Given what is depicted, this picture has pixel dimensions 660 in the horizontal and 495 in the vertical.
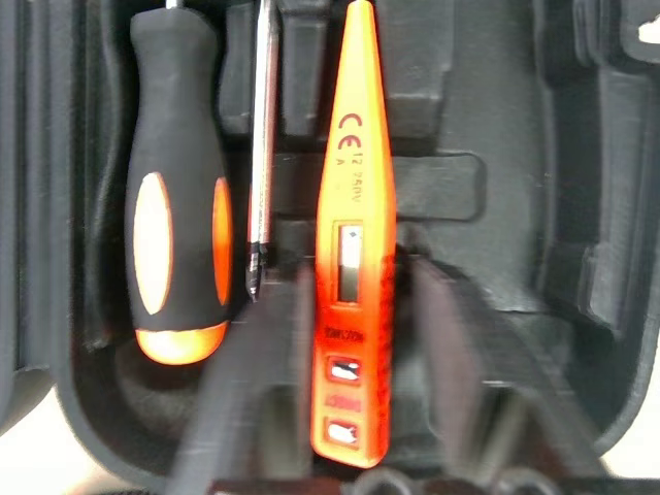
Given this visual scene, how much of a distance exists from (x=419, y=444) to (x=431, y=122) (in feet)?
0.272

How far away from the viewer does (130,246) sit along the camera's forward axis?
95mm

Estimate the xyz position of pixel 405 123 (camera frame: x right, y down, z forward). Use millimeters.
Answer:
(19, -31, 102)

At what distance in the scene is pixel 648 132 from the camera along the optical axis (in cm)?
9.7

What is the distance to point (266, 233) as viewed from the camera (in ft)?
0.333

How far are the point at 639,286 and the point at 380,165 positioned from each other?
71 millimetres

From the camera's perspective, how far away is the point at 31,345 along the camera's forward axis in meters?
0.093

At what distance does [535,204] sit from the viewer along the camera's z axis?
0.118 m

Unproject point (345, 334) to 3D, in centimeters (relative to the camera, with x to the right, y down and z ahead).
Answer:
(0.4, 2.0, 9.0)

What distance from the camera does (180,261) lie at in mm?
94

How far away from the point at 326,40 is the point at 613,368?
110 mm

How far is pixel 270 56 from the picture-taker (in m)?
0.099

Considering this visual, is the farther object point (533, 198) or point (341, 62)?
point (533, 198)

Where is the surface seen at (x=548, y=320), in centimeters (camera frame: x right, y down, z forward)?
(6.3, 2.1, 11.5)

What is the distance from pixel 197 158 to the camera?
0.317ft

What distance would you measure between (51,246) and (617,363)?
140 mm

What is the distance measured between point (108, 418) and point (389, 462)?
7.1 centimetres

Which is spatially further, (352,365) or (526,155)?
(526,155)

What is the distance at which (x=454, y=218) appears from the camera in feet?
0.387

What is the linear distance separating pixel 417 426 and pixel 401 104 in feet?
0.268

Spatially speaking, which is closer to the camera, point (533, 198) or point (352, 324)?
point (352, 324)
